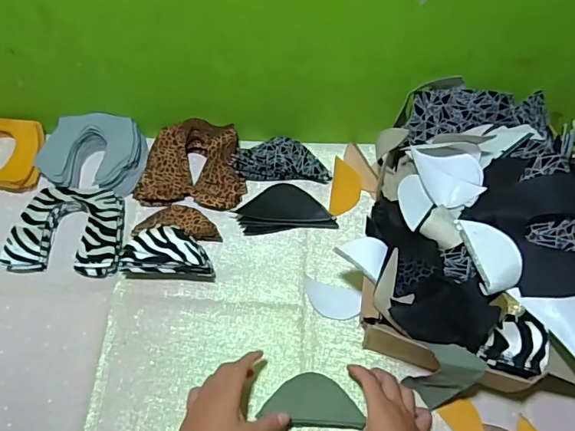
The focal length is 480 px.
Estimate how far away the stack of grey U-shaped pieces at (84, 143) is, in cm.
74.3
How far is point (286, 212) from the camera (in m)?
0.70
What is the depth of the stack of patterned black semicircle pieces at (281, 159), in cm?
74.5
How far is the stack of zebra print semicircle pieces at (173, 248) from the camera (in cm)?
65.1
